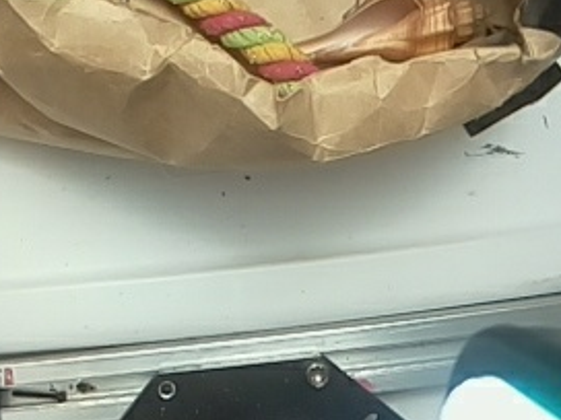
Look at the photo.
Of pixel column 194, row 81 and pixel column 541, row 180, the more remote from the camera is pixel column 541, row 180.
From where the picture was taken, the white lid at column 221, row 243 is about 290 millimeters away.
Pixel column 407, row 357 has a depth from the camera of 301 millimeters.
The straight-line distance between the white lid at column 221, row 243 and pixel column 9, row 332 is 98 millimeters.
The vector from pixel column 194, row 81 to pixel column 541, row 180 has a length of 185 millimeters.
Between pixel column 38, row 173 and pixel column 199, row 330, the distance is 95 millimeters.
